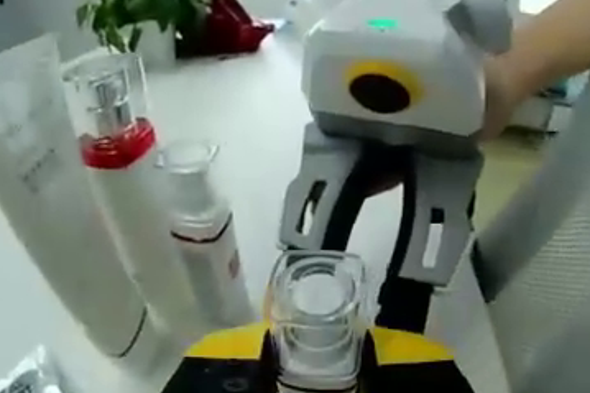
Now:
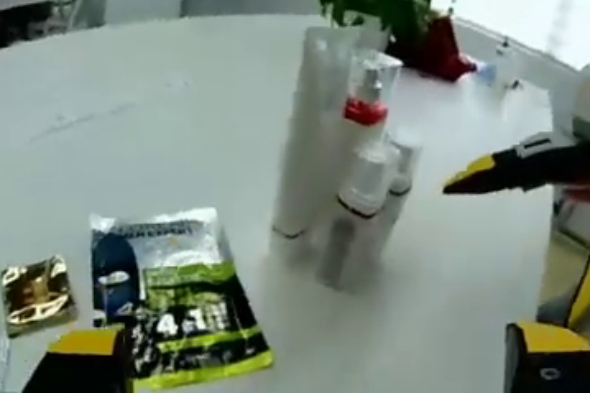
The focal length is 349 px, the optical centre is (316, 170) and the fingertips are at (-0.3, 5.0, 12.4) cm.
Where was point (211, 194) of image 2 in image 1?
[40, 321]
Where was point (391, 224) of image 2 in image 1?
[232, 253]
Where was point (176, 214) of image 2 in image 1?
[11, 372]
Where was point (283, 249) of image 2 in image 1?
[128, 363]
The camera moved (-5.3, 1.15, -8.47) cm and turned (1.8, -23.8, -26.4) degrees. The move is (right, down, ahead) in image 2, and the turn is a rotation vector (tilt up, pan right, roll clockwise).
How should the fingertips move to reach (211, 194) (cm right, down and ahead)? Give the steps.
In image 1: (40, 321)
Lens distortion: too large to triangulate
Depth ≈ 33.9 cm
Right of the camera ≈ -10.6 cm
Down from the camera ≈ 2.4 cm
Offset = (right, down, depth) - fingertips = (-10.6, 2.4, 33.9) - (-0.3, 5.0, 12.4) = (-10.3, -2.6, 21.5) cm
Between the fingers? no
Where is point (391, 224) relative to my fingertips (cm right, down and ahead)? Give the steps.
In image 1: (232, 253)
Lens distortion: too large to triangulate
Depth ≈ 27.8 cm
Right of the camera ≈ 6.1 cm
Down from the camera ≈ 4.4 cm
Offset = (right, down, depth) - fingertips = (6.1, 4.4, 27.8) - (-0.3, 5.0, 12.4) = (6.4, -0.6, 15.4) cm
Between the fingers? no
